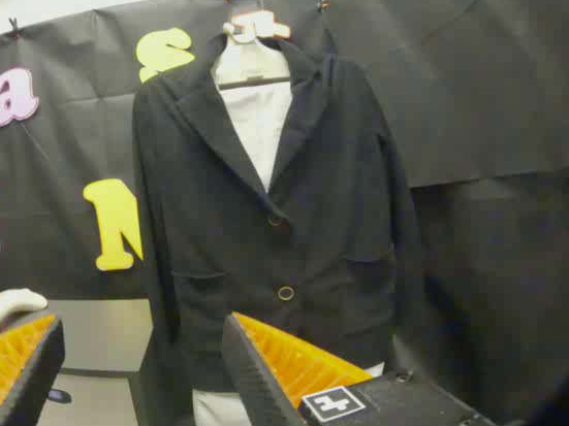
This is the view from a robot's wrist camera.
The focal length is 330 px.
* **camera depth of point (26, 256):** 644mm
* **viewer distance to the grey cabinet seen at (99, 377):** 332mm
* **point (118, 209) distance from lens:** 706mm
* **distance to point (68, 75) minus distance to point (352, 377):** 546mm
* **point (129, 121) range from camera:** 698mm
* **Euclidean the grey cabinet seen at (99, 377)–point (118, 209):** 488mm
